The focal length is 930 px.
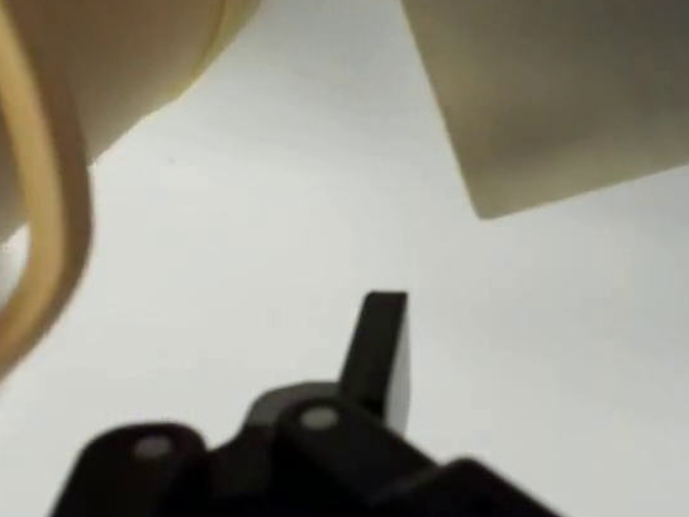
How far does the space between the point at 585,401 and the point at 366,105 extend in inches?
5.40

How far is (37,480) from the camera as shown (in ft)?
1.300

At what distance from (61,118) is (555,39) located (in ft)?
0.255

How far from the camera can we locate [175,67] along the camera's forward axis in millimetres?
221

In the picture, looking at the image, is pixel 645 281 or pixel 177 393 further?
pixel 177 393

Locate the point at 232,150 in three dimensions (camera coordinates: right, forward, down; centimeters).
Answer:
(-3.6, 31.1, -3.6)

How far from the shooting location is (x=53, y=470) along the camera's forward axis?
39.2 cm

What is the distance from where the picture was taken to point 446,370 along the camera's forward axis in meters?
0.340

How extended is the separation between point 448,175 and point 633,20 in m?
0.158

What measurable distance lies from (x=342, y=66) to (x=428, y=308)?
0.091 metres

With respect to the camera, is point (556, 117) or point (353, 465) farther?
point (556, 117)

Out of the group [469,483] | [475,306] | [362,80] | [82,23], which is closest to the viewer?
[469,483]

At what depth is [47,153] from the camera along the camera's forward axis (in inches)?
4.73

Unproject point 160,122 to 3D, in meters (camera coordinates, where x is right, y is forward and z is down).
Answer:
(-0.058, 0.310, -0.044)

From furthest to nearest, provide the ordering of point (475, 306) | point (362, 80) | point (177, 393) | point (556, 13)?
1. point (177, 393)
2. point (475, 306)
3. point (362, 80)
4. point (556, 13)

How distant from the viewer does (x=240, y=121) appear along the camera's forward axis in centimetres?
30.6

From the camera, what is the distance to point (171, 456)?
0.110 m

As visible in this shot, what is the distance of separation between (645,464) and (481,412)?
0.067 m

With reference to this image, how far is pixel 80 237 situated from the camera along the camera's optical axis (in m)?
0.126

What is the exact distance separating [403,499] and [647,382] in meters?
0.258

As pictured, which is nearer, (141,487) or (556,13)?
(141,487)

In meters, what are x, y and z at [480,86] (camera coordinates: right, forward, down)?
(0.023, 0.156, -0.029)

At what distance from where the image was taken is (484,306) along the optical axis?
0.325 metres
